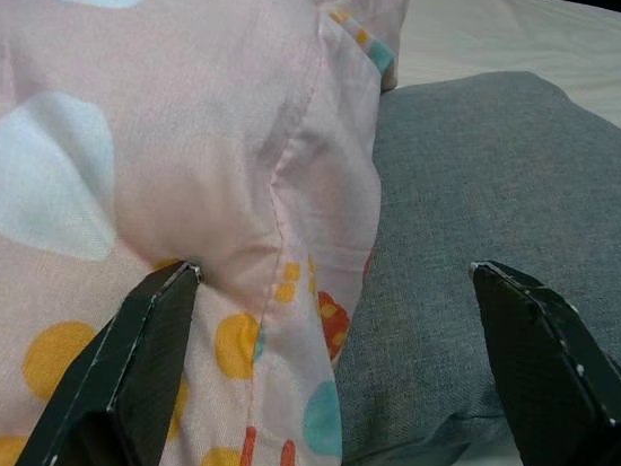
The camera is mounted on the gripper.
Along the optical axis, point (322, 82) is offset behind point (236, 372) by one inch.
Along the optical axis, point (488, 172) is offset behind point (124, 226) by five inches.
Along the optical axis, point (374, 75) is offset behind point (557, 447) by four inches.
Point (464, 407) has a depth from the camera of seven inches.
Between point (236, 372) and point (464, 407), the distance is four inches.
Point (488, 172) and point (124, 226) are seven inches apart.
